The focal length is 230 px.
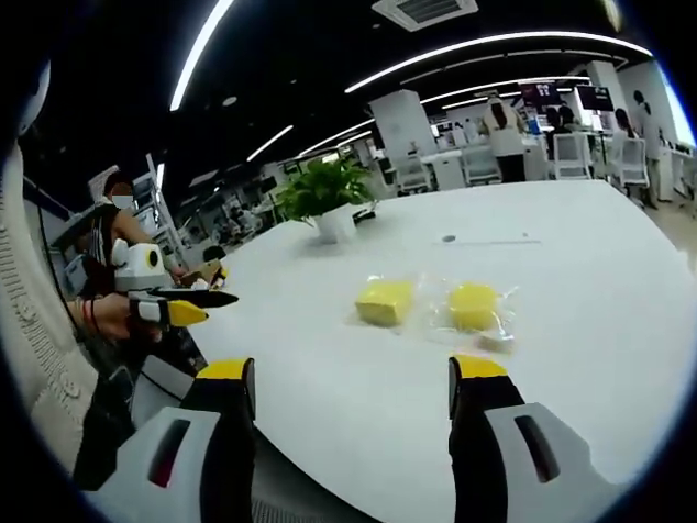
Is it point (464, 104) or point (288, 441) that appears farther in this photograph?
point (464, 104)

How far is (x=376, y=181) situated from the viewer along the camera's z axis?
5.00 metres

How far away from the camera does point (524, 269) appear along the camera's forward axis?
0.35 m

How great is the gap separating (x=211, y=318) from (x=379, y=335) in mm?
607

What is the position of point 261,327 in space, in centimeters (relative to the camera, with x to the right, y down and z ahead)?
(-21.3, 16.3, 52.4)

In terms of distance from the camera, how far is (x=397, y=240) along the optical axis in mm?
713

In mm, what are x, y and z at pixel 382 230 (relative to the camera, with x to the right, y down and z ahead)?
(124, -116, 850)

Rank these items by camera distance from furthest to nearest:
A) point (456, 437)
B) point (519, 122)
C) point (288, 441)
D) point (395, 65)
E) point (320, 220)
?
point (395, 65) → point (519, 122) → point (320, 220) → point (288, 441) → point (456, 437)

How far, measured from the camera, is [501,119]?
179.0 cm

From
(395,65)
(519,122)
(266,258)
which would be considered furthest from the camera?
(395,65)

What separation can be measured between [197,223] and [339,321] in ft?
19.25

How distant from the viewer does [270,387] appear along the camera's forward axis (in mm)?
335

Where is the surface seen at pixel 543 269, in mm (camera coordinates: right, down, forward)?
(368, 17, 324)

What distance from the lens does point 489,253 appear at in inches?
17.74

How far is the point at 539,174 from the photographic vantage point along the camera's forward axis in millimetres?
2001

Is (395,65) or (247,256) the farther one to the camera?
(395,65)

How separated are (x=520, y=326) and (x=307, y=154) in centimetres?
609.0

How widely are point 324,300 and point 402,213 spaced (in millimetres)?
579

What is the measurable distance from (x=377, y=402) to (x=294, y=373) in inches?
6.41

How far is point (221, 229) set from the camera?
5.23 meters

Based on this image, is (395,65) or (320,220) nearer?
(320,220)

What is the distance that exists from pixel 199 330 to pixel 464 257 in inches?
31.47

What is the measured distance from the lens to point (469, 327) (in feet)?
0.94
